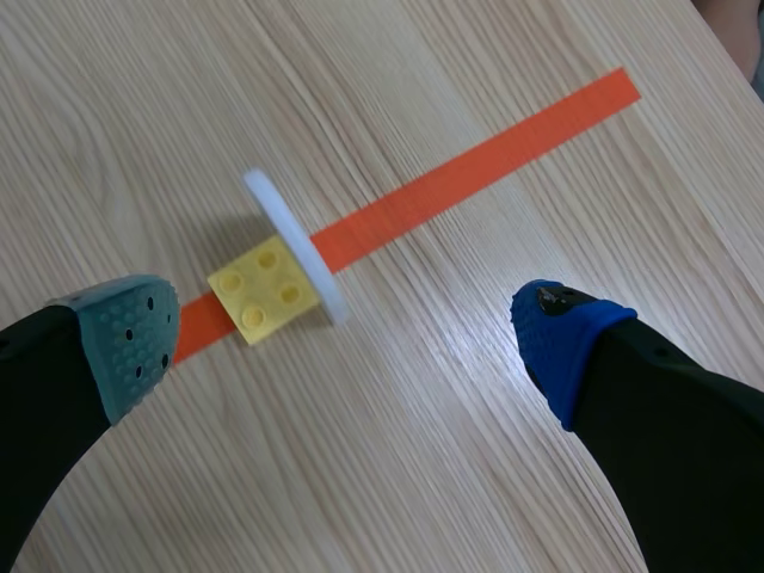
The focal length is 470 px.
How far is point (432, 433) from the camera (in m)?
0.205
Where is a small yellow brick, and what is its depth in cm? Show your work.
Pixel: (264, 289)
Opposite edges: (242, 255), (285, 324)
Apparent size = sqrt((285 - 242)**2 + (324 - 255)**2) = 81 px
Physical size ~ 3.2 cm
Depth = focal length * physical size / apparent size = 470 * 3.2 / 81 = 18.6 cm
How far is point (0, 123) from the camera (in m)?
0.200
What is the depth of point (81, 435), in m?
0.092
